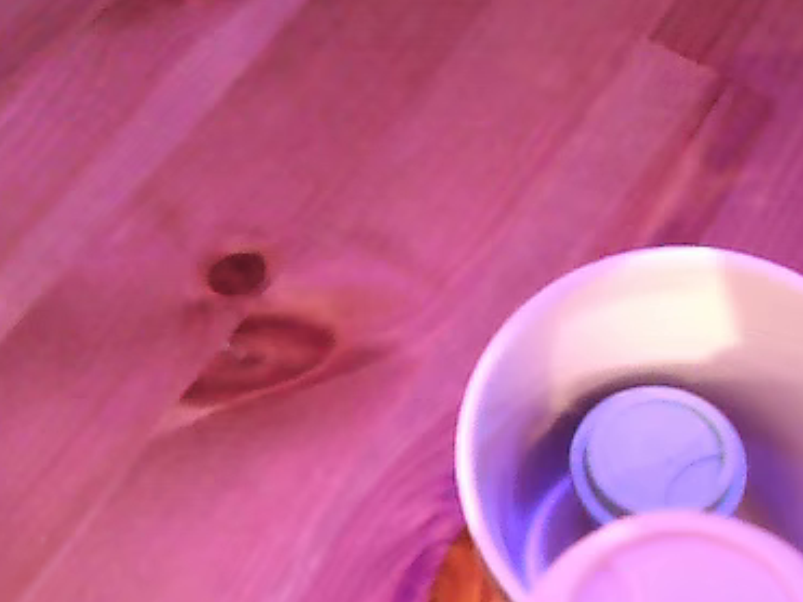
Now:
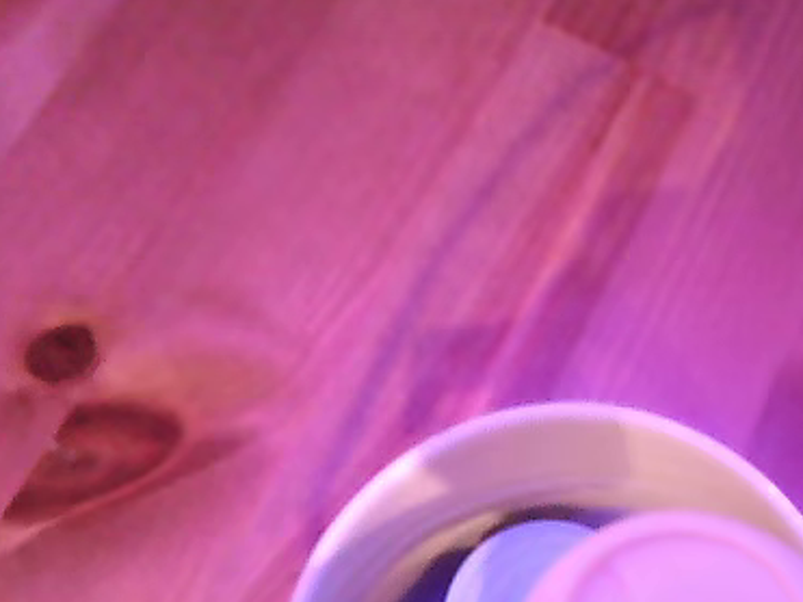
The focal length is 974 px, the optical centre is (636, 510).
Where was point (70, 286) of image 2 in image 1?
[248, 223]
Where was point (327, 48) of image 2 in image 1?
[469, 52]
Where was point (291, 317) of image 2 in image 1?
[430, 256]
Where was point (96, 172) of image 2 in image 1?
[274, 136]
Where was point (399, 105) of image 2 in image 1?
[527, 97]
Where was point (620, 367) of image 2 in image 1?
hidden
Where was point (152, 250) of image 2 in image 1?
[317, 198]
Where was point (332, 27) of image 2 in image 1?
[473, 36]
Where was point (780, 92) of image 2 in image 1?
out of view
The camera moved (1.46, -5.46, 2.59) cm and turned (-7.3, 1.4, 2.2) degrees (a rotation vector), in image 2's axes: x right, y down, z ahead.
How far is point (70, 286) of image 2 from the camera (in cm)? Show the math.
Match in image 1: (248, 223)
Lens distortion: small
Corrected for the turn = (248, 223) rotated by (7.3, -1.4, -2.2) degrees = (187, 95)
Disparity in y = 95 - 286 = -191 px
Pixels from centre = 95 - 510 = -415 px
Depth = (focal length * move down - pixels from centre * move ahead) / disparity = (974 * (-5.46) - (-415) * 2.59) / (-191) = (-5318.04 - (-1074.85)) / (-191) = -4243.19 / (-191) = 22.2 cm
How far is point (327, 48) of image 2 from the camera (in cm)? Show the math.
Match in image 1: (469, 52)
Lens distortion: small
Corrected for the turn = (469, 52) rotated by (7.3, -1.4, -2.2) degrees = (410, -105)
Disparity in y = -105 - 48 = -153 px
Pixels from centre = -105 - 510 = -615 px
Depth = (focal length * move down - pixels from centre * move ahead) / disparity = (974 * (-5.46) - (-615) * 2.59) / (-153) = (-5318.04 - (-1592.85)) / (-153) = -3725.19 / (-153) = 24.3 cm
